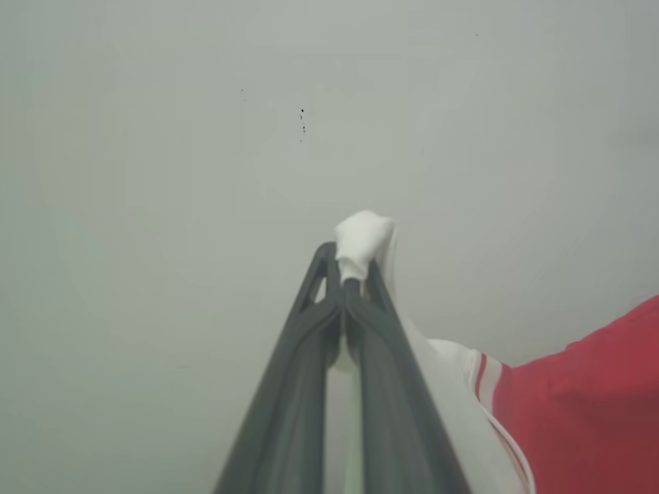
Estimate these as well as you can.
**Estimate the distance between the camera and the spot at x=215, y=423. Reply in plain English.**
Depth: 594 millimeters.

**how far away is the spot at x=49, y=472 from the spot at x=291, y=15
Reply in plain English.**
About 758 millimeters.

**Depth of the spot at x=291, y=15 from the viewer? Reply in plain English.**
540 millimeters or so.

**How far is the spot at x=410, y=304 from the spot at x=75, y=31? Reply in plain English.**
~628 millimeters

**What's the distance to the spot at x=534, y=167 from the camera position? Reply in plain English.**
Its depth is about 635 millimeters.

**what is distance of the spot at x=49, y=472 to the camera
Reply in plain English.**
The depth is 563 millimeters.

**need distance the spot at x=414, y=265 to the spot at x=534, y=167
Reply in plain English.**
It comes to 282 millimeters.

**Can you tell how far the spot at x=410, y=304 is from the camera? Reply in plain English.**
I'd estimate 625 millimeters.

